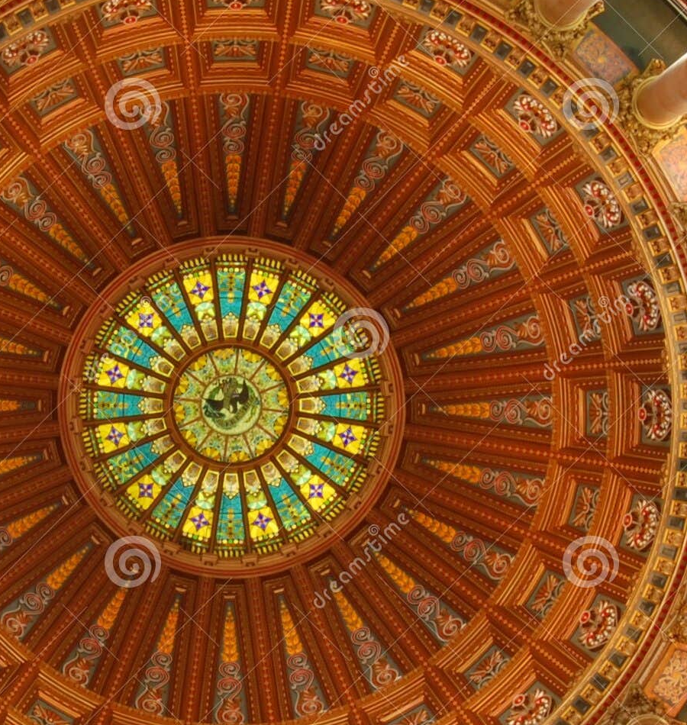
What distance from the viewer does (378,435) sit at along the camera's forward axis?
28.5 m

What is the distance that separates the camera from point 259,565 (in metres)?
27.8

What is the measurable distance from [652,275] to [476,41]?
5729 millimetres

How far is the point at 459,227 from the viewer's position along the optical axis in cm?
2642

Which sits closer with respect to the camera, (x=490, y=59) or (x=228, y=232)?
(x=490, y=59)

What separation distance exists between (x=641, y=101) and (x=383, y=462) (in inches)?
462

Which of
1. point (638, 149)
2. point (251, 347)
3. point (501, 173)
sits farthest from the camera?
point (251, 347)

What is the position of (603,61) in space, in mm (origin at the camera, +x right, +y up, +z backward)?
(4764, 5524, -20622)

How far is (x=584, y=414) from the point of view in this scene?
25390 mm

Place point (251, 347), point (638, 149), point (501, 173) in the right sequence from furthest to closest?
point (251, 347) → point (501, 173) → point (638, 149)

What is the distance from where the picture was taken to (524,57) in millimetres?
21218

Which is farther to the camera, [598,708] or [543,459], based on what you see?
[543,459]

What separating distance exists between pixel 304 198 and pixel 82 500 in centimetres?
984

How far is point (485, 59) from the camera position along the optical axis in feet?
70.9

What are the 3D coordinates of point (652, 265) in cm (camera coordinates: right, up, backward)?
(605, 187, -2164)

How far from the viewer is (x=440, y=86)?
23.6 meters

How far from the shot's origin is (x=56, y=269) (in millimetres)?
26401

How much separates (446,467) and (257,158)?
934 centimetres

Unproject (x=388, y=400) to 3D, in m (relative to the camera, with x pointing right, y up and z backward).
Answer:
(1.19, -1.04, -28.53)

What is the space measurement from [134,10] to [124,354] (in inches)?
369

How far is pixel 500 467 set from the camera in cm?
2709

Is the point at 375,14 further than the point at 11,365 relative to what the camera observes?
No

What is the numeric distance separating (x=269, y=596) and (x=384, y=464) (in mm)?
4687
